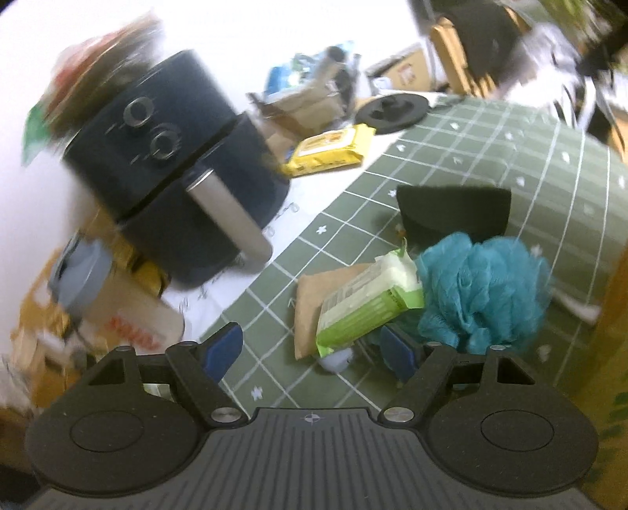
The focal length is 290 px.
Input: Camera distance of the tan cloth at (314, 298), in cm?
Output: approximately 29.0 centimeters
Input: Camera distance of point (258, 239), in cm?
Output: approximately 34.4 centimeters
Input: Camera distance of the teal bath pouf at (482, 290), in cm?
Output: approximately 15.0 centimeters
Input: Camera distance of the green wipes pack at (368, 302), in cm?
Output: approximately 20.6 centimeters
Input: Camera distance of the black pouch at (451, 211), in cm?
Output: approximately 25.8 centimeters
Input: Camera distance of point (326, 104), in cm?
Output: approximately 45.1 centimeters
